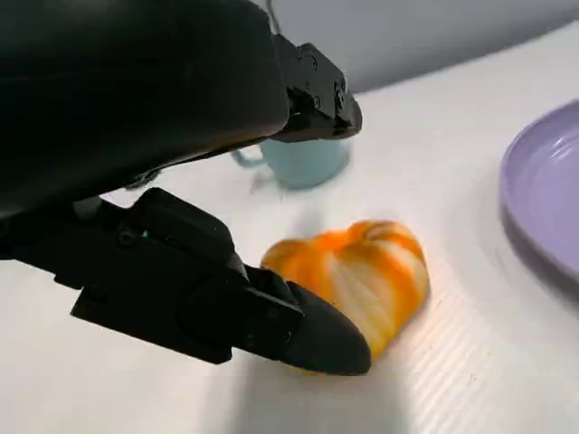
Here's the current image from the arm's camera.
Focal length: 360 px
Prompt: Depth of the bread at (366,270) from the viewer (inches)? Digits only.
Response: 7

Prompt: Estimate, in the real 3D scene, the distance from the point at (413,51) to the bread at (366,270). [inches] Digits only.
Response: 13

Prompt: Give me the depth of the point at (455,202). [inches] Digits only.
Response: 10

